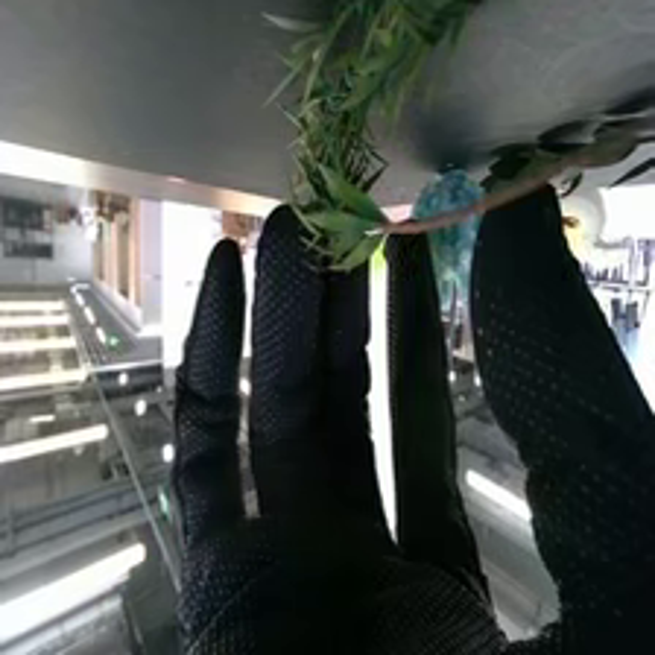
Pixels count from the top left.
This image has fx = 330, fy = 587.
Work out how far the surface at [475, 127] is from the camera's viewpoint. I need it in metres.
0.115
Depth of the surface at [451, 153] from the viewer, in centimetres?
14.4
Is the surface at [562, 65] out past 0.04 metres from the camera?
yep
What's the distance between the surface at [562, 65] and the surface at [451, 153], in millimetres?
67
